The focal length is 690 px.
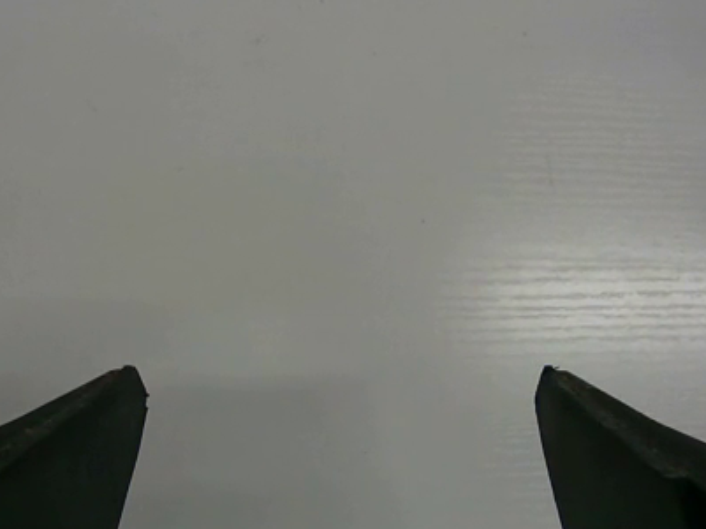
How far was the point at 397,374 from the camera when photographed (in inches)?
11.34

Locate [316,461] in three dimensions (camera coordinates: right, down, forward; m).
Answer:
(-0.015, 0.082, 0.285)

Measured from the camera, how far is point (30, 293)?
0.292 m

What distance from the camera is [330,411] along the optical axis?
0.287 metres

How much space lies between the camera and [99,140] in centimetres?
29.9

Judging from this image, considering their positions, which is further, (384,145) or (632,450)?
(384,145)

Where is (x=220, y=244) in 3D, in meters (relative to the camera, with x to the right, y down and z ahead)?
(-0.056, -0.008, 0.294)

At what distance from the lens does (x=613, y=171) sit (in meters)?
0.296

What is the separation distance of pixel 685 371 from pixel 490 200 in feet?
0.362

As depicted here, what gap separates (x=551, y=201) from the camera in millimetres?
295

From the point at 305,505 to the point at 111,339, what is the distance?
4.20 inches

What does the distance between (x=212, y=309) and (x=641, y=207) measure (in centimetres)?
18.8

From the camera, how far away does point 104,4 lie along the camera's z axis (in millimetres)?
304

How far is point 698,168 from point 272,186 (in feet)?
0.602

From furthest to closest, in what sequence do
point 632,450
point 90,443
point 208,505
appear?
1. point 208,505
2. point 90,443
3. point 632,450

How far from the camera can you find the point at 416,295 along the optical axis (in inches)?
11.47

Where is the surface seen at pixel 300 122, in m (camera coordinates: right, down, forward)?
(-0.022, -0.060, 0.299)

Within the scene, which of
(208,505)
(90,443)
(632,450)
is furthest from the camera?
(208,505)

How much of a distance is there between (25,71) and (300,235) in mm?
138

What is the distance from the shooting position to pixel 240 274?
0.293 m

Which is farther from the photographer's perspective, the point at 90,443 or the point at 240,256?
the point at 240,256

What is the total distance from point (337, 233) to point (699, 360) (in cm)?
16.4

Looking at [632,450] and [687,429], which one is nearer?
[632,450]
